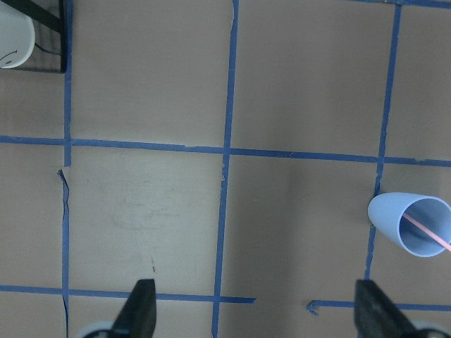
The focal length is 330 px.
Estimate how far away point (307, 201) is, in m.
0.515
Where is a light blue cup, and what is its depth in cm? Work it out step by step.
Pixel: (430, 210)
Endpoints: (409, 193), (409, 251)
Size in pixels = 251 - 193 = 58 px
Actual size ≈ 7.7 cm
Depth = focal length × actual size / size in pixels = 330 × 7.7 / 58 = 43.8 cm
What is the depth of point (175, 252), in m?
0.518
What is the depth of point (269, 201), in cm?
51.3
